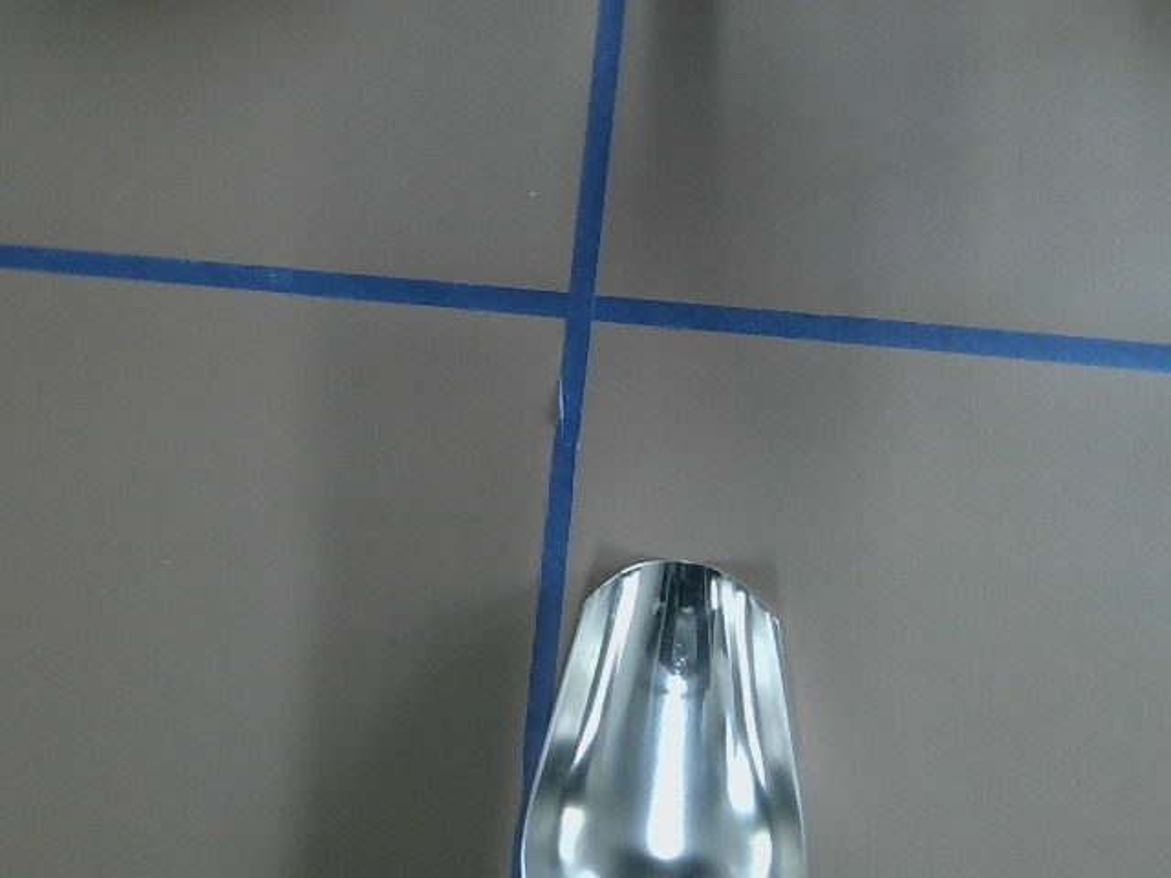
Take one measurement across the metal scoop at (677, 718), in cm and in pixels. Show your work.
Actual size ~ 8.7 cm
Edges: (551, 718), (791, 718)
Size in pixels = 791 - 551 = 240 px
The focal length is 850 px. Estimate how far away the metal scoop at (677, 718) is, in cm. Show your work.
Depth = focal length * actual size / size in pixels = 850 * 8.7 / 240 = 30.8 cm
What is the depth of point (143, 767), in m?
0.346
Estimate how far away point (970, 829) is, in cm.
31.8
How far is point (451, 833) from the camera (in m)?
0.335
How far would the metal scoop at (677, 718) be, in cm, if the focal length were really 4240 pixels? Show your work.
Depth = focal length * actual size / size in pixels = 4240 * 8.7 / 240 = 153.7 cm
